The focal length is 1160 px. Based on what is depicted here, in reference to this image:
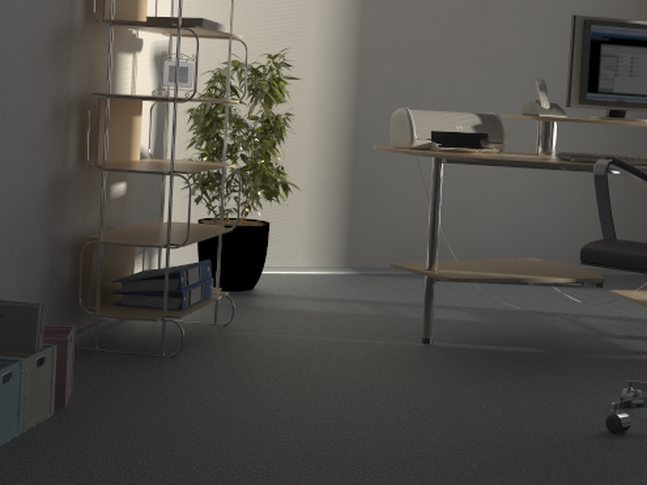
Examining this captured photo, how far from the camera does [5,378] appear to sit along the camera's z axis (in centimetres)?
309

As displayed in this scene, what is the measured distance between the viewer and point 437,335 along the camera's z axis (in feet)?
15.1

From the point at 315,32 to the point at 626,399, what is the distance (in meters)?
2.97

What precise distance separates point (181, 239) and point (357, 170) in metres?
2.07

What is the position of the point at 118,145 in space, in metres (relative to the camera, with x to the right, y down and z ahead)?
(-0.74, -0.36, 4.32)

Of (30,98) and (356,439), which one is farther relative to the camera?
(30,98)

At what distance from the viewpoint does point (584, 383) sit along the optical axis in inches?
154

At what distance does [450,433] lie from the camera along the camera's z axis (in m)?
3.27

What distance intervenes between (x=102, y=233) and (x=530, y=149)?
2952 millimetres

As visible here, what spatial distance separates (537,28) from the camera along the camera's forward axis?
20.4 feet

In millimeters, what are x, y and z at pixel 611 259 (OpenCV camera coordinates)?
(804, 50, 3199)

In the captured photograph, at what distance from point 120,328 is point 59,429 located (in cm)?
132

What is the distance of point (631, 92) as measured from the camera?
4643mm

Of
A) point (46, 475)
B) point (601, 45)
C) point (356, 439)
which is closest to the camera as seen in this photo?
point (46, 475)

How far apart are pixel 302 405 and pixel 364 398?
0.22m

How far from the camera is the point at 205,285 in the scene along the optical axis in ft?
14.4

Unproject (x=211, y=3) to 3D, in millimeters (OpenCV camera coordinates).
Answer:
(-558, -1189, 5779)

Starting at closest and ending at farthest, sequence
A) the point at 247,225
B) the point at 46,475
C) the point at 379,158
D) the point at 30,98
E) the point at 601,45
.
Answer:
the point at 46,475
the point at 30,98
the point at 601,45
the point at 247,225
the point at 379,158

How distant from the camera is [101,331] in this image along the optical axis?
14.5 ft

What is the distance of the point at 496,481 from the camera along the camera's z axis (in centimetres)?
287

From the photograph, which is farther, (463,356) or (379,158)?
(379,158)

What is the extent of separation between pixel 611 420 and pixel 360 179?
297 centimetres

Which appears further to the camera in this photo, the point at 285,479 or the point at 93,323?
the point at 93,323
